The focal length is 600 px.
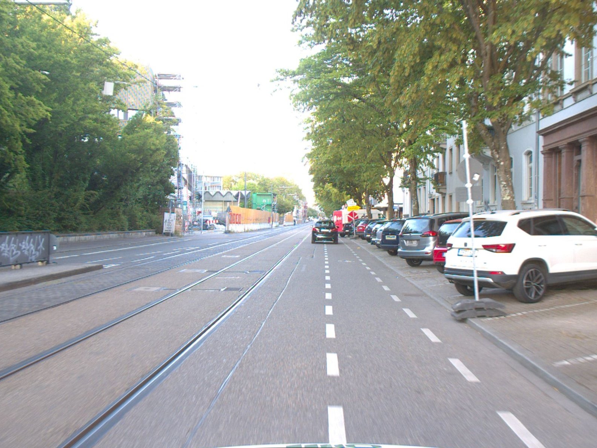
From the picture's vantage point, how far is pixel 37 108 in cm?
2513

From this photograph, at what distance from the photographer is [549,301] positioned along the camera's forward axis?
10496 mm

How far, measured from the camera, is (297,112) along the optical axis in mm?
31272

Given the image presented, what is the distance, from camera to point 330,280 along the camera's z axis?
14885 millimetres

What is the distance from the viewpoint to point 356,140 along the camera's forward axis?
41497 millimetres

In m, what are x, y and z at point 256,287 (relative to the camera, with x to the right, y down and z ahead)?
(-0.92, 1.31, 13.14)

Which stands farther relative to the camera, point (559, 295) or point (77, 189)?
point (77, 189)

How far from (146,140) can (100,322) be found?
33.0 meters

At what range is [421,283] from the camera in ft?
46.6

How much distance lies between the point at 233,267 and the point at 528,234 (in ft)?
31.5

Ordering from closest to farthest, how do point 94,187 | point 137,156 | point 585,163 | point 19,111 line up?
point 585,163, point 19,111, point 137,156, point 94,187

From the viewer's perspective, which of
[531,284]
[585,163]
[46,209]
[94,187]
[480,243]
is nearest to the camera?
[531,284]

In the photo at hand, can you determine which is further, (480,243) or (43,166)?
(43,166)

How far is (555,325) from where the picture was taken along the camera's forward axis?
8.28 m

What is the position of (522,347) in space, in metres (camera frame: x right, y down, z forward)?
(2.62, 1.37, 7.03)

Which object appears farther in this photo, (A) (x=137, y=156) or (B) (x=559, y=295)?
(A) (x=137, y=156)

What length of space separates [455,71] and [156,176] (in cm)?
4377

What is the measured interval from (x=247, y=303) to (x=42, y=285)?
5.65m

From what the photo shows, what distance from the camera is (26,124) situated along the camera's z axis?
90.7 feet

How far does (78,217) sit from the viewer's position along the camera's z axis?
127 ft

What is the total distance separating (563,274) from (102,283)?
9.53 m

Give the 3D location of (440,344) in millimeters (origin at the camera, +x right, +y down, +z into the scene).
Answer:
(1756, 1412, 7435)

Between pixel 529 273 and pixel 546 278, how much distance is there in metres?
0.41
